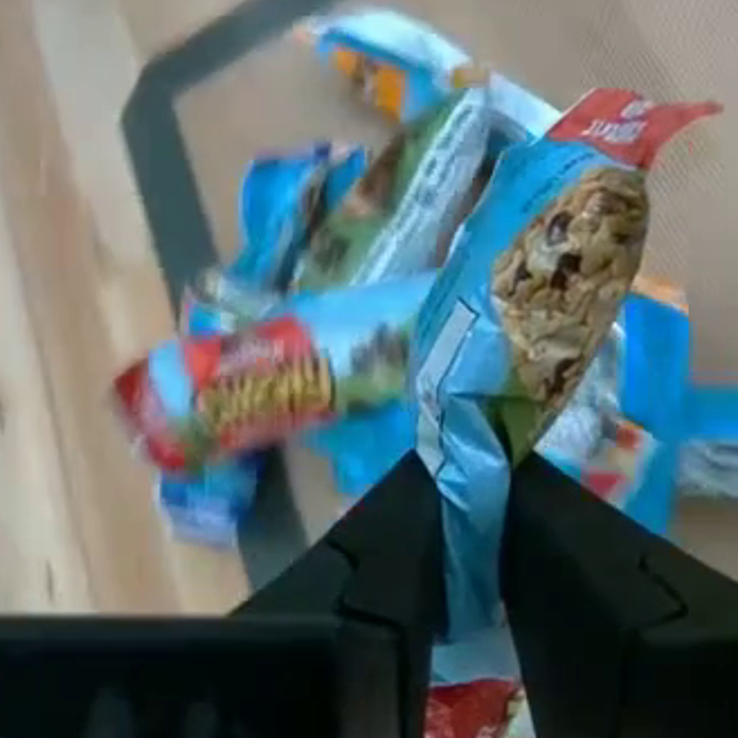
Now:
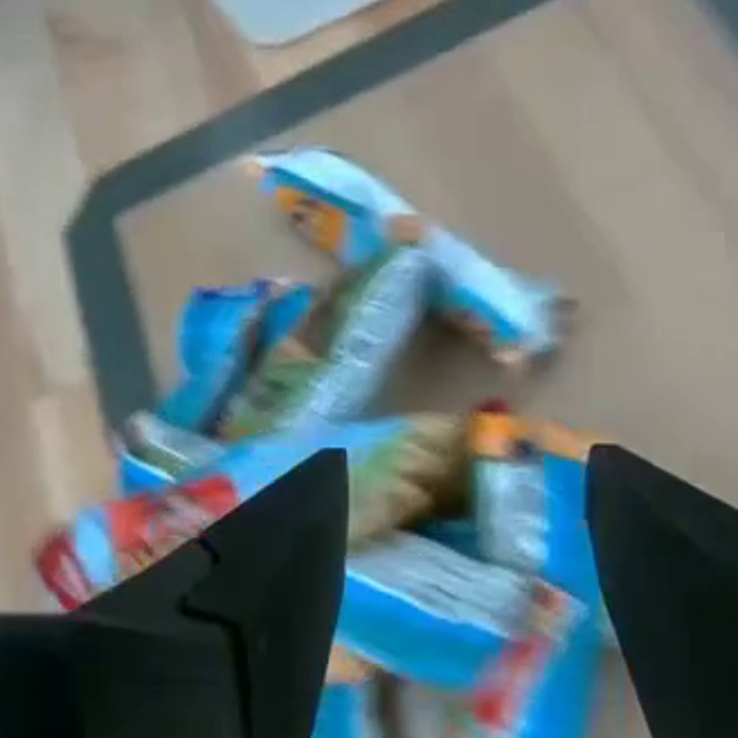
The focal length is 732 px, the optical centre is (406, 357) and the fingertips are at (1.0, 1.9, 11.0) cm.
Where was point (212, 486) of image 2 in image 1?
[283, 325]
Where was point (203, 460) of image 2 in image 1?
[272, 307]
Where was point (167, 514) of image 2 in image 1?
[240, 353]
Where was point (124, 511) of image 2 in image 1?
[198, 352]
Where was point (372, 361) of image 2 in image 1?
[437, 209]
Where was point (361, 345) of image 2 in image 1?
[425, 194]
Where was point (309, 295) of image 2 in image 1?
[367, 156]
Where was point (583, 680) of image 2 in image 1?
[663, 518]
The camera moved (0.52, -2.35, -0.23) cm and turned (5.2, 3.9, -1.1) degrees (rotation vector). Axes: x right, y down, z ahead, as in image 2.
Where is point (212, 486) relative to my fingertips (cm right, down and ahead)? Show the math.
In image 1: (283, 325)
Lens distortion: small
Corrected for the turn = (283, 325) rotated by (-5.2, -3.9, 1.1) degrees = (231, 389)
Disparity in y = 389 - 486 = -97 px
Pixels from centre = 389 - 357 = 32 px
Depth = (focal length × move down - pixels from centre × move ahead) / disparity = (732 × (-2.35) - 32 × (-0.23)) / (-97) = (-1720.2 - (-7.36)) / (-97) = -1712.84 / (-97) = 17.7 cm
Right of the camera = (x - centre x) × depth / focal length = (212 - 406) × 17.7 / 732 = -4.7 cm
Down from the camera = (y - centre y) × depth / focal length = (486 - 357) × 17.7 / 732 = 3.1 cm
Offset = (right, down, depth) - fingertips = (-4.7, 3.1, 17.7) - (1.0, 1.9, 11.0) = (-5.7, 1.2, 6.7) cm
Would the fingertips close on that exact spot? no
